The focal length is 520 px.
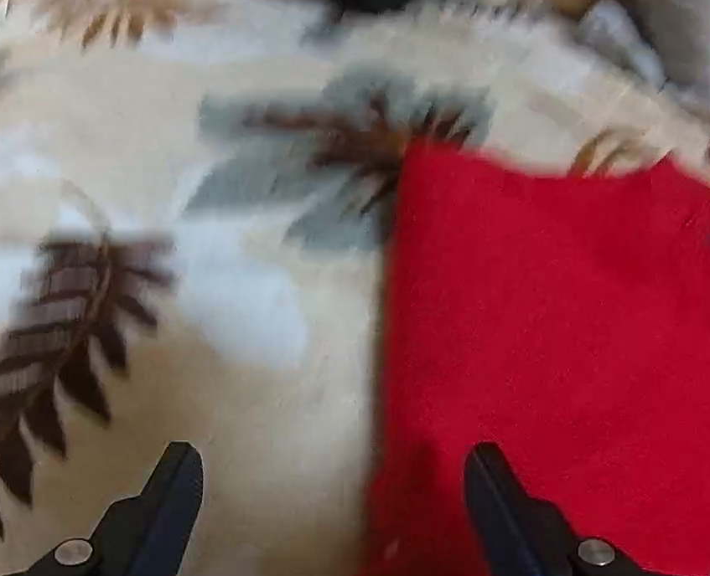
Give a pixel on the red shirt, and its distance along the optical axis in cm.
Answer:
(583, 347), 16.6 cm

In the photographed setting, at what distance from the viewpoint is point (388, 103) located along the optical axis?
0.253 m

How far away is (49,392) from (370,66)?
0.762ft

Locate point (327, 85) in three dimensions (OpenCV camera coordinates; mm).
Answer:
(-14, -107, 257)

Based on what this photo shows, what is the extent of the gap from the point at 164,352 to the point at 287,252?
5.9cm

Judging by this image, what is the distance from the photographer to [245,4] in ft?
1.018

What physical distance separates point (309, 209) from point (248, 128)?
6.0 centimetres

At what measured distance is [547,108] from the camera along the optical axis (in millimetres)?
275

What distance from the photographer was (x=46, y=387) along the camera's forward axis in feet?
0.486

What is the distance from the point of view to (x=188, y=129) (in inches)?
8.87

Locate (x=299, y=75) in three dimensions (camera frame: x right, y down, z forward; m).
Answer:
(-0.029, -0.116, 0.262)

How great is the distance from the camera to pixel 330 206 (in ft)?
0.678

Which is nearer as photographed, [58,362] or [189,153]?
[58,362]

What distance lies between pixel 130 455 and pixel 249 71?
0.683ft

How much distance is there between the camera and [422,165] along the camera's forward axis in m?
0.199

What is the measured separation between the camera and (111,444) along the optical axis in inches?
5.58

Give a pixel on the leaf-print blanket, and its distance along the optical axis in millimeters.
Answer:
(38, 213), 187 millimeters

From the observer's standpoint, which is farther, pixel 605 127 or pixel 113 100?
pixel 605 127

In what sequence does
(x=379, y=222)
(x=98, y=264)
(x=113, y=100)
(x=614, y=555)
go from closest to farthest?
1. (x=614, y=555)
2. (x=98, y=264)
3. (x=379, y=222)
4. (x=113, y=100)
